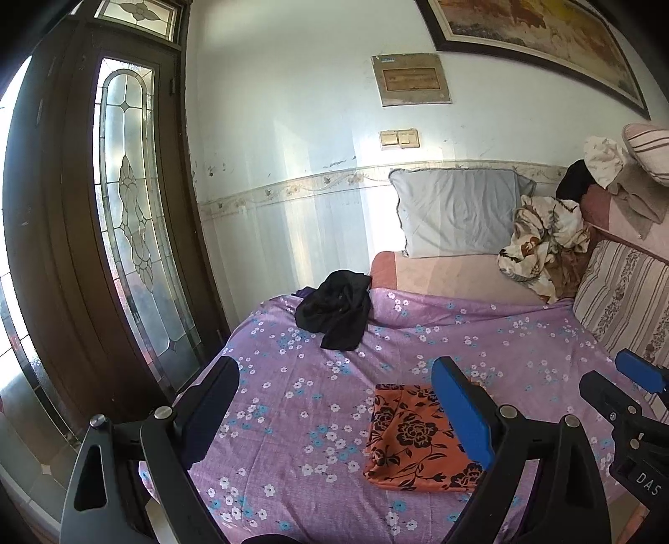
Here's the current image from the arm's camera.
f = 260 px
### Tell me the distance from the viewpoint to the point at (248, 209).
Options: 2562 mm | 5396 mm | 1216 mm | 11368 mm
1216 mm

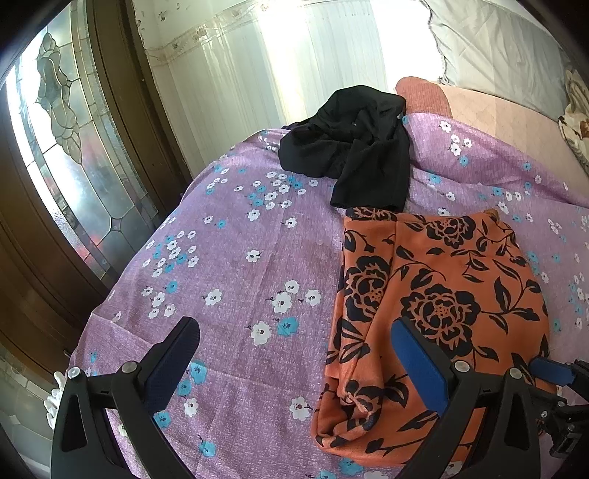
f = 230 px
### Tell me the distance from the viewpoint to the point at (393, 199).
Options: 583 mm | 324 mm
324 mm

